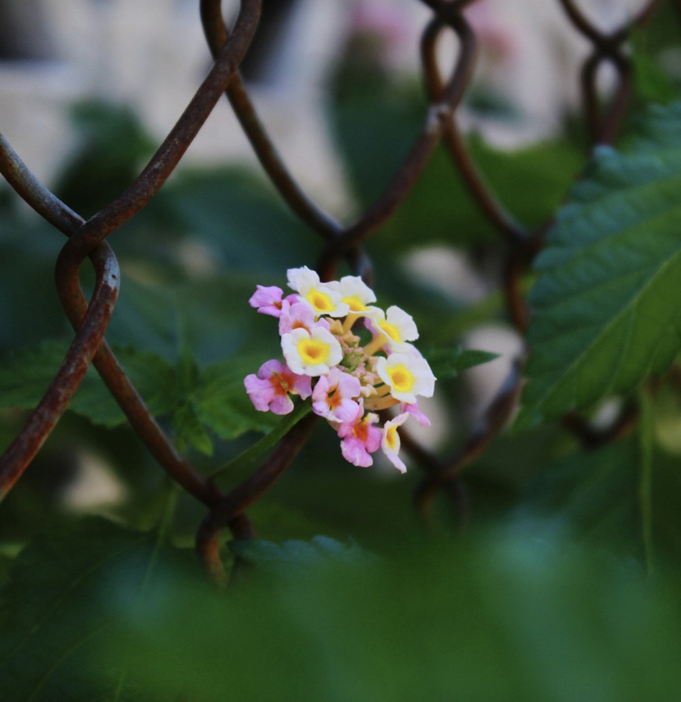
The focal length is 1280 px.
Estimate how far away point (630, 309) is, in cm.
24.9
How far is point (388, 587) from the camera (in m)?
0.150
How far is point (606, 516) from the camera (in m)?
0.299
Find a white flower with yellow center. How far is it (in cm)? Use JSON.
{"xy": [311, 351], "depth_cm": 18.9}
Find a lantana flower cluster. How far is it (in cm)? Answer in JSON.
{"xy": [343, 361], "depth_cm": 20.0}
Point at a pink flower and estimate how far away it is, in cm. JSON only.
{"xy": [276, 387], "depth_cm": 19.0}
